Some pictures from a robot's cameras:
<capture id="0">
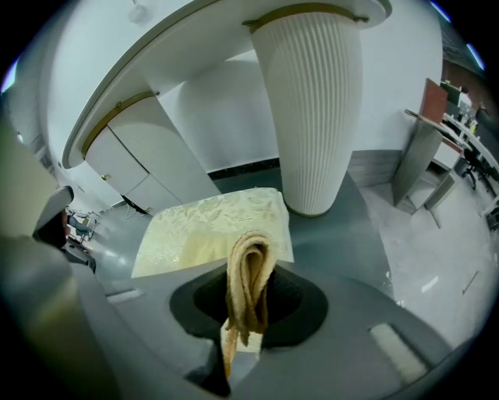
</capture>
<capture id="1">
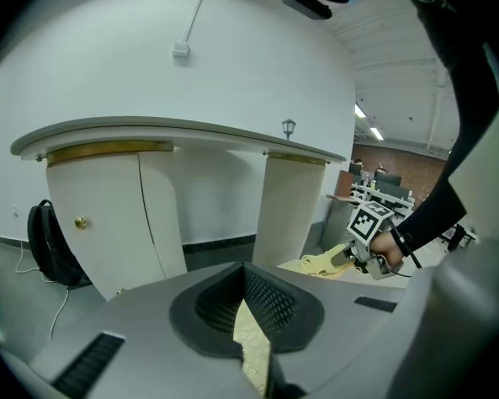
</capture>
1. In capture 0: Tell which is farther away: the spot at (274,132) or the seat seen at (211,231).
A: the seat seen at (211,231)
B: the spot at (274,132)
B
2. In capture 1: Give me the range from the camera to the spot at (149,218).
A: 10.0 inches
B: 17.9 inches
A
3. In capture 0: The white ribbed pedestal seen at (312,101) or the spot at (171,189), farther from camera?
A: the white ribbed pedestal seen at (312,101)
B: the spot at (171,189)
B
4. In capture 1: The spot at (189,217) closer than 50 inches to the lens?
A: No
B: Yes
B
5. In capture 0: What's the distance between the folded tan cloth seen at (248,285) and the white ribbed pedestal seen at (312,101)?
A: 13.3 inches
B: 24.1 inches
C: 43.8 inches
A
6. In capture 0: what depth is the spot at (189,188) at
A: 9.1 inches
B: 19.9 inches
B
